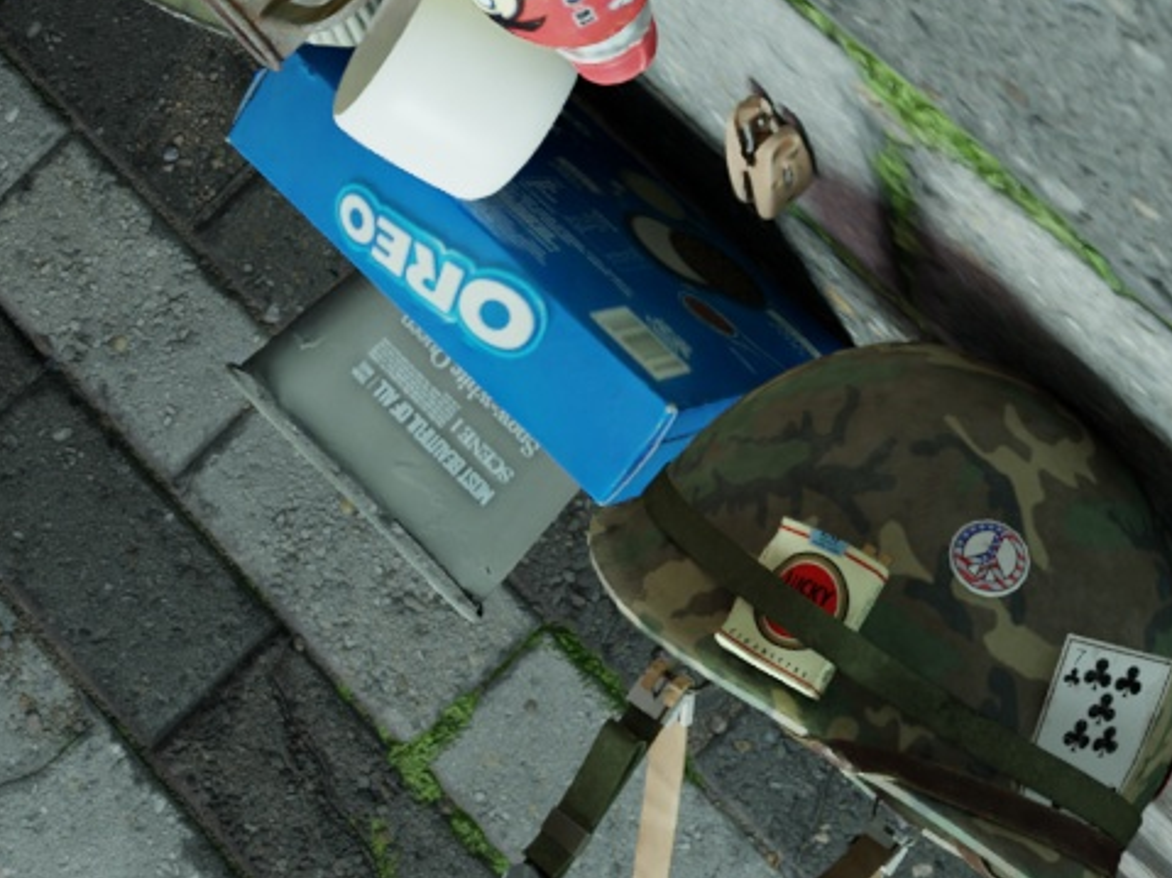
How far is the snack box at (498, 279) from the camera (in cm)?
98.1
